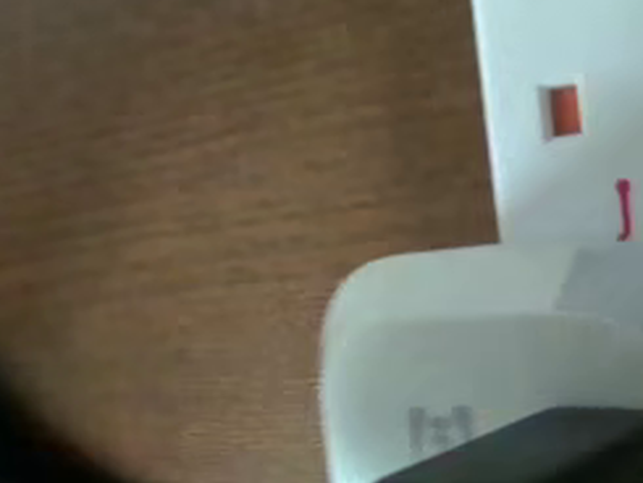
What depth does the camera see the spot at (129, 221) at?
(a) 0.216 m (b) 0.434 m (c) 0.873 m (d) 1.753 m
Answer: a
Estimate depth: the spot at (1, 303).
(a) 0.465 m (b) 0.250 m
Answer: b
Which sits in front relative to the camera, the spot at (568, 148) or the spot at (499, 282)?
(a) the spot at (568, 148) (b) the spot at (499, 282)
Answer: b
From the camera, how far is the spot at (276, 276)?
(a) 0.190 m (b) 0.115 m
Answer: a
